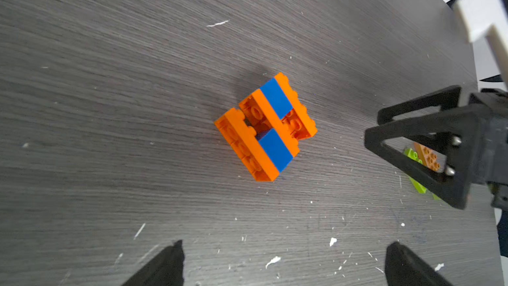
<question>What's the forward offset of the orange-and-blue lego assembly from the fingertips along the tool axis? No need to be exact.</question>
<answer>About 4 inches.</answer>
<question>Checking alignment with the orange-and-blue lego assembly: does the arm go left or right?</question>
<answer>Left.</answer>
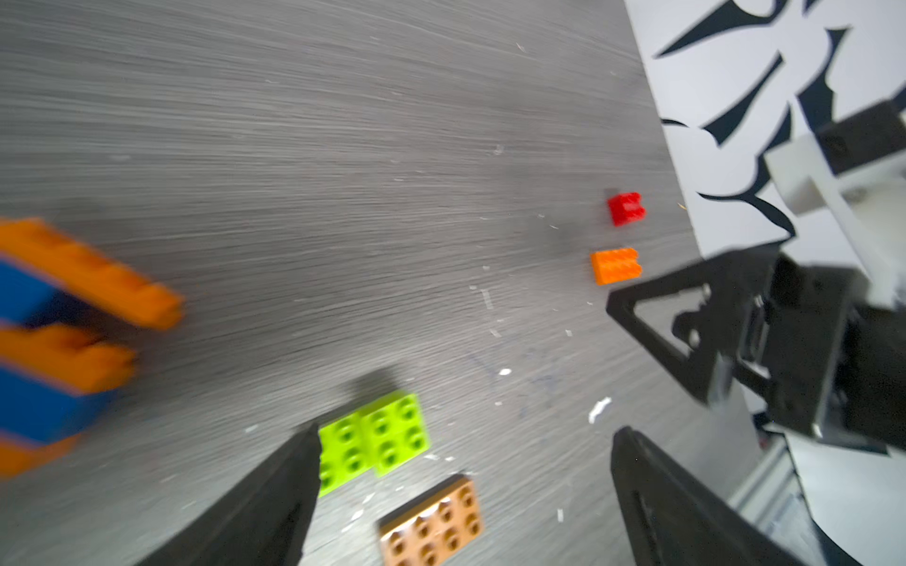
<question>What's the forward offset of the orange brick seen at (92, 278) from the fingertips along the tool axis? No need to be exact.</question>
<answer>About 2 inches.</answer>
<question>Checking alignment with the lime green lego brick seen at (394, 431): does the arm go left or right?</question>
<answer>Left.</answer>
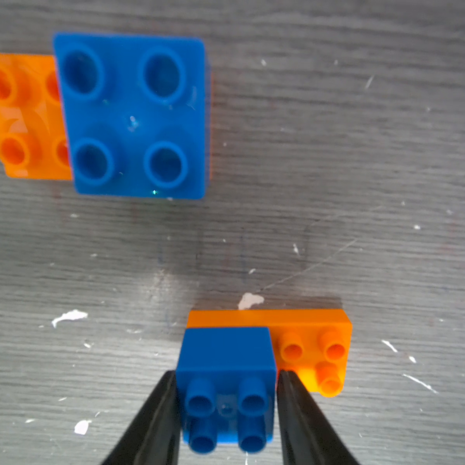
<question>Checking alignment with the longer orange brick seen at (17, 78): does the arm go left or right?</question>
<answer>Left.</answer>
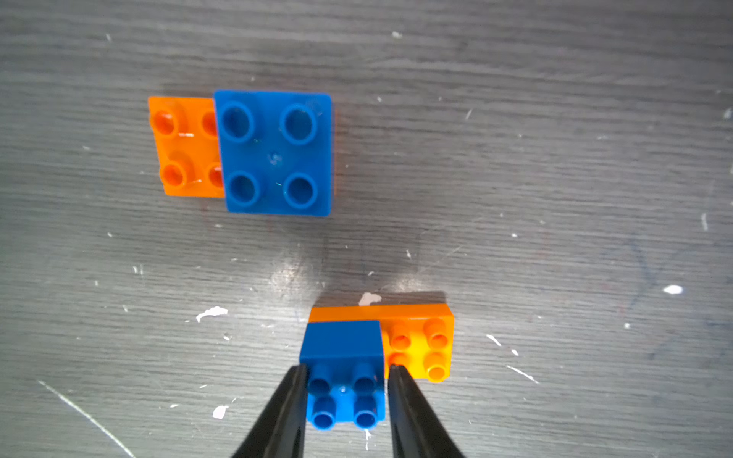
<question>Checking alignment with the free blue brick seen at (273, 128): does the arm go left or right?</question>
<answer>Left.</answer>
